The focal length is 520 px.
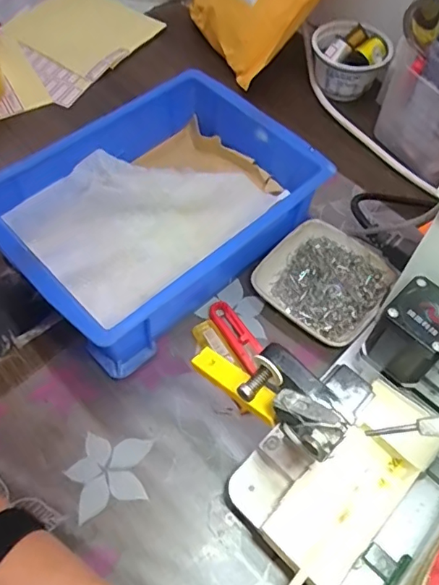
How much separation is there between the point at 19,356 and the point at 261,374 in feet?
0.74

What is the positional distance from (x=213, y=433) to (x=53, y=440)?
116 mm

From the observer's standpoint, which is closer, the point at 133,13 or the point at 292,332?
the point at 292,332

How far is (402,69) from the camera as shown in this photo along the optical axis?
47.7 cm

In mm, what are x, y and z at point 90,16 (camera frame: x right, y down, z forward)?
(-171, -365, 676)

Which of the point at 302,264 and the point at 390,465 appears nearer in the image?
the point at 390,465

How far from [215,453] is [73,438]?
10.4 cm

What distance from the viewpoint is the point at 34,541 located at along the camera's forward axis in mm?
285

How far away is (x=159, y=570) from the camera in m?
0.33

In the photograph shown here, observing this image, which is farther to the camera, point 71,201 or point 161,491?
point 71,201

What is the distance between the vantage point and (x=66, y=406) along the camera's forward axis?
15.48 inches

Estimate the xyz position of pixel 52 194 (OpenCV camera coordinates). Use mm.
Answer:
(-145, -85, 447)

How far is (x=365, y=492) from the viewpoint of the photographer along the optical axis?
0.34m

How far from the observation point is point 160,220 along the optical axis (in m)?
0.46

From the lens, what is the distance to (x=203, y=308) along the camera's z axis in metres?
0.44

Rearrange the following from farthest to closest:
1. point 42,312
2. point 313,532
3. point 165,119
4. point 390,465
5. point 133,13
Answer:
point 133,13, point 165,119, point 42,312, point 390,465, point 313,532

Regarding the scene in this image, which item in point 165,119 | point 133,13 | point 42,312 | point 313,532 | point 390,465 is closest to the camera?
point 313,532

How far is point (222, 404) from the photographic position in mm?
393

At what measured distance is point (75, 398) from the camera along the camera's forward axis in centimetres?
39.6

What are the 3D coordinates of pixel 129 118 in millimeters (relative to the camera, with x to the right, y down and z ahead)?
(-80, -155, 460)

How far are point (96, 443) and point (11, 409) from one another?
0.07 meters

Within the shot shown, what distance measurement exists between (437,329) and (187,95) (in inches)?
12.14

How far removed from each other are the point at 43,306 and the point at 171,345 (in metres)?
0.12
